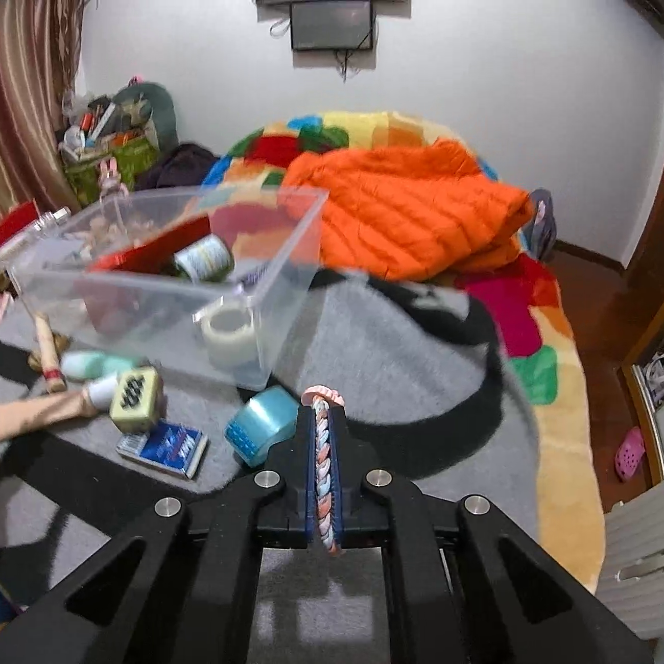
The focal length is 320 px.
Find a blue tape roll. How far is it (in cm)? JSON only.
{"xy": [266, 420], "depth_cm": 13.1}
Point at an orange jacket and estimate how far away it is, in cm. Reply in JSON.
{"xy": [402, 213], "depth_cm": 43.7}
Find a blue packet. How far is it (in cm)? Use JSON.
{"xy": [172, 448], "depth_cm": 14.7}
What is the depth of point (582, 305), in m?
1.20
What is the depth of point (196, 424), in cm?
16.7
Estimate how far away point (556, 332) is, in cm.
38.8
